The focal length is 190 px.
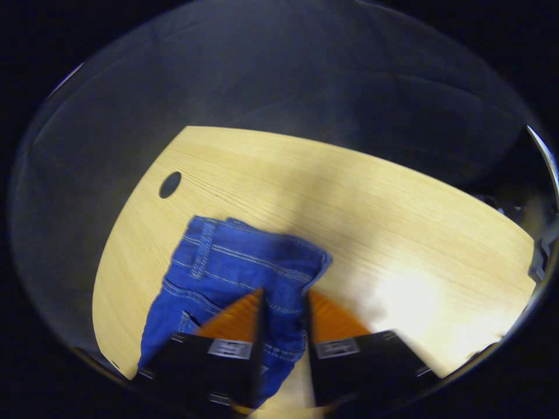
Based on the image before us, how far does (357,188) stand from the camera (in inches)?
6.77

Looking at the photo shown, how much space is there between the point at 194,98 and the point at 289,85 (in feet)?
0.66

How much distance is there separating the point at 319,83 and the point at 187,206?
0.34 metres

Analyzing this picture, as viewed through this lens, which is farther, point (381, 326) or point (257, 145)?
point (257, 145)

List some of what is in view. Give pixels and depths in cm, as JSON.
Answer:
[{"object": "jeans", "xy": [233, 259], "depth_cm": 16.1}]

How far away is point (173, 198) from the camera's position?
254 millimetres

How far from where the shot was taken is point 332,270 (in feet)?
0.47

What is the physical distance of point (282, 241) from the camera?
15.6 cm

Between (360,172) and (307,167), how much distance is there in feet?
0.20

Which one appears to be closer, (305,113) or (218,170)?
(218,170)

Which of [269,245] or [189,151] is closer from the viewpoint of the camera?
[269,245]

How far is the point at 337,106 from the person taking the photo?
12.63 inches

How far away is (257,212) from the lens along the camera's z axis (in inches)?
7.65

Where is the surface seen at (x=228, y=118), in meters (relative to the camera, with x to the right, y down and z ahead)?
(-0.119, -0.241, 0.375)

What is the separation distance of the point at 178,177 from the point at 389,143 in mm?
467

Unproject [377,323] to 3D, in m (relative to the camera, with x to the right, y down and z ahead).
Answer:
(0.078, 0.102, 0.107)

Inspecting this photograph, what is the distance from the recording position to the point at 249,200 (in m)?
0.20

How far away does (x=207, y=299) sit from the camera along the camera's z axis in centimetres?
14.5
